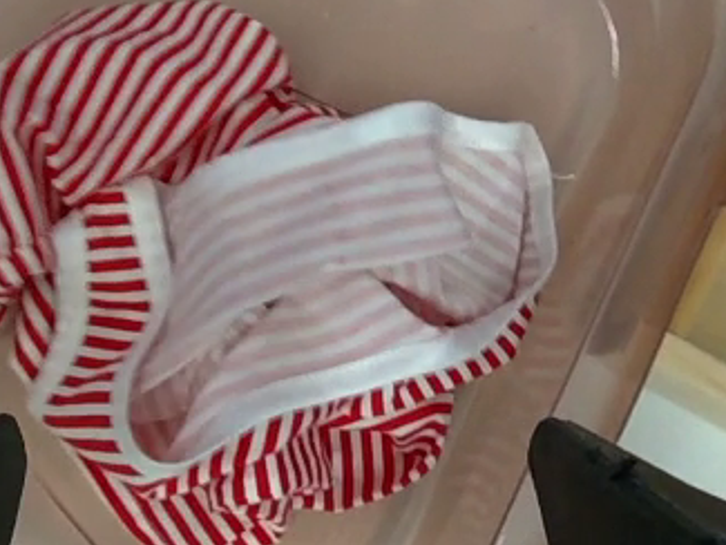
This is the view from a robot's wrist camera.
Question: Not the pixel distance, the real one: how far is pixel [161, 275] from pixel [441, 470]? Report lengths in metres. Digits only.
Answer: 0.154

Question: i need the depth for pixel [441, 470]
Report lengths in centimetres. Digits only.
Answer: 38.9

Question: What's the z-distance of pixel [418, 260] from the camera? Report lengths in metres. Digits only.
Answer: 0.337

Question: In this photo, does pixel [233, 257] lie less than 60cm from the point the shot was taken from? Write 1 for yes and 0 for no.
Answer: 1

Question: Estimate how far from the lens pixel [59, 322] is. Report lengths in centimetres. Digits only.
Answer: 33.4

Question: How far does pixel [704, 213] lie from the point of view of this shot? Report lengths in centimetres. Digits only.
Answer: 32.9

